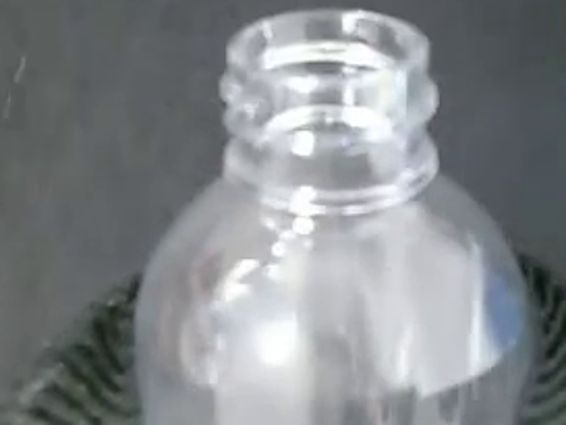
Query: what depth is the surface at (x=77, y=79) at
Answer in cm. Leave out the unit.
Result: 19.2
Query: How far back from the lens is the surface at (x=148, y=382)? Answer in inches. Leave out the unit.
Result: 4.4
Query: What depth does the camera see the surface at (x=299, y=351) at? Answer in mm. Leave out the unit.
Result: 105
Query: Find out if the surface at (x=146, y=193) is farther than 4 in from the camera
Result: yes
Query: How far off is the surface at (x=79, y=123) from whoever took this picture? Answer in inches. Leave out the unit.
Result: 7.7
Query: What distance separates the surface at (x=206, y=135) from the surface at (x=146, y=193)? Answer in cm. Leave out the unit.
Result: 1.8
